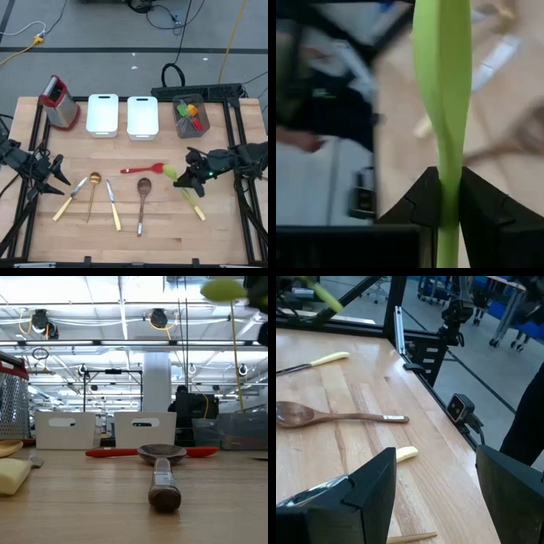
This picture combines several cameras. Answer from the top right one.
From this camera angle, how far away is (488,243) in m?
0.061

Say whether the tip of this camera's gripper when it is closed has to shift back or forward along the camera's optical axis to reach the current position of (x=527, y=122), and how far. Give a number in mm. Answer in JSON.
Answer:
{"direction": "forward", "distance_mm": 163}

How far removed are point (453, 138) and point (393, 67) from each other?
0.541 metres

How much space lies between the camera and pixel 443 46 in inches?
3.32

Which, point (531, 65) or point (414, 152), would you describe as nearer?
point (531, 65)

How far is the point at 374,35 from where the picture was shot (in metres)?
0.719

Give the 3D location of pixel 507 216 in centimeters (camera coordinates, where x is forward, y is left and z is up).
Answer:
(6.0, -2.5, -2.1)

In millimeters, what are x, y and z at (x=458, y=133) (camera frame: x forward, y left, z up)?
(93, -19, 0)

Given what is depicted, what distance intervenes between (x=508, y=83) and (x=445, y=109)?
0.278 m

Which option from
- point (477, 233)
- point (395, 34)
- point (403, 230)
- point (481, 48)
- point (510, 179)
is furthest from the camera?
point (395, 34)

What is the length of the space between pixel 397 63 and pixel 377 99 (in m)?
0.101

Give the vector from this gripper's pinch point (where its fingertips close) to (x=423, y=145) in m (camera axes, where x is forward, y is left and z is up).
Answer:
(0.298, -0.008, 0.000)

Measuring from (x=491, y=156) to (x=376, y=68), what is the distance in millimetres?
478

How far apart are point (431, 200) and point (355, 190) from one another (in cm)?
36.2

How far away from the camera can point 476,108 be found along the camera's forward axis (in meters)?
0.356

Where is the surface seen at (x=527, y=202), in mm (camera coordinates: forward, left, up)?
(251, -126, -74)

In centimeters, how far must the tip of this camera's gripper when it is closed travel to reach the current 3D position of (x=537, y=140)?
19.2

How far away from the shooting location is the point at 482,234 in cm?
6.5

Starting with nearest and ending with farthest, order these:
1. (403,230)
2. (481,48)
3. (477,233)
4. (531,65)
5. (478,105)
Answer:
(403,230)
(477,233)
(531,65)
(478,105)
(481,48)

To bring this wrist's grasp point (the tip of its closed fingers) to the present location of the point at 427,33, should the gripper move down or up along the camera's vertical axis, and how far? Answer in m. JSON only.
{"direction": "up", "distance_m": 0.055}

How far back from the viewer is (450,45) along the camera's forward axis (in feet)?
0.281

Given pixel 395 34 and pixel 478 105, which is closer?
pixel 478 105

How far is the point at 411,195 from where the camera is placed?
0.248 feet

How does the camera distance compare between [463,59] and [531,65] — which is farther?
[531,65]

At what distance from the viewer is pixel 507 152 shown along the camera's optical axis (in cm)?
28.9

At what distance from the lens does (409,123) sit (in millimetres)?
462

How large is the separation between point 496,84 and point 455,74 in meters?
0.284
